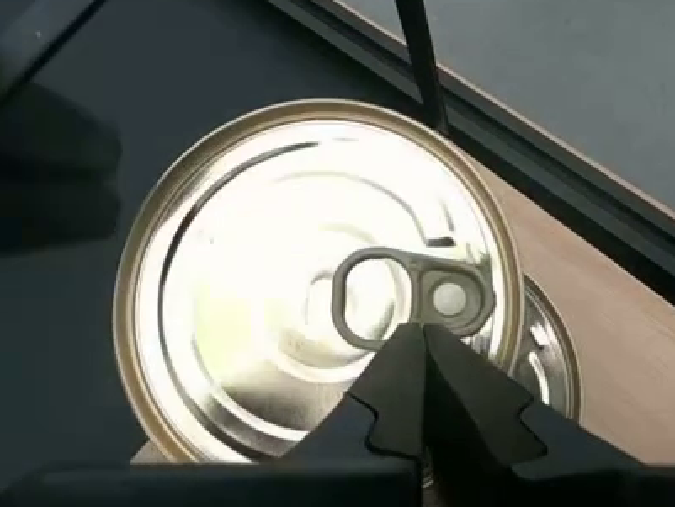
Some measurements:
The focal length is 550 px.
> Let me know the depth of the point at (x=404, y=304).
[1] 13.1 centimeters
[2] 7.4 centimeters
1
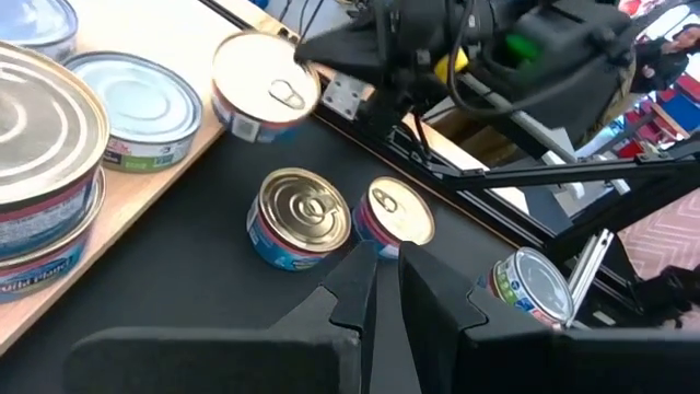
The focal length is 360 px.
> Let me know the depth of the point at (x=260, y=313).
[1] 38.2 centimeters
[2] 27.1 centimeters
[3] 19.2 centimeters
2
